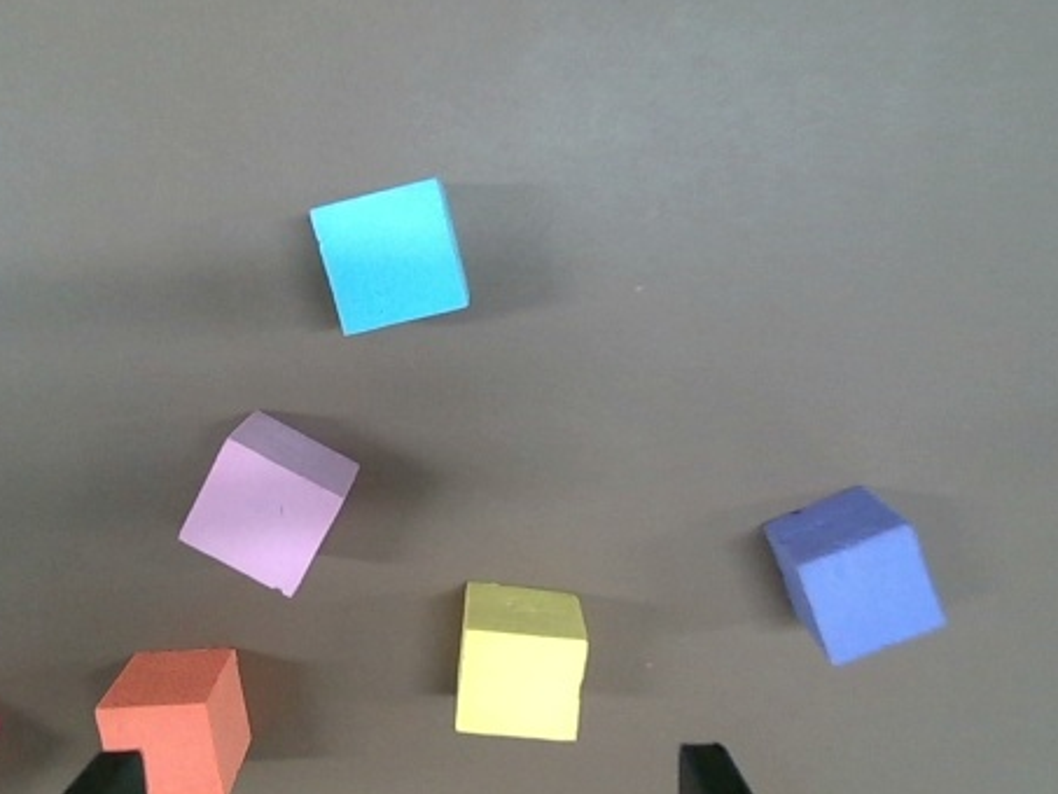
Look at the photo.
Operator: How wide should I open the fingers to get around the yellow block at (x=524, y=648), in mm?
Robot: 64mm
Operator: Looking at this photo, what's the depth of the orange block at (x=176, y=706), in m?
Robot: 0.464m
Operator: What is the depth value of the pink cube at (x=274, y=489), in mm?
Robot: 435mm
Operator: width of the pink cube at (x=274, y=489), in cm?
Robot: 6.1cm
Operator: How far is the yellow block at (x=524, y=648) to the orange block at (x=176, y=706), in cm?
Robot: 18.2cm
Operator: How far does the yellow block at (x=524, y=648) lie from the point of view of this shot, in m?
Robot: 0.454m
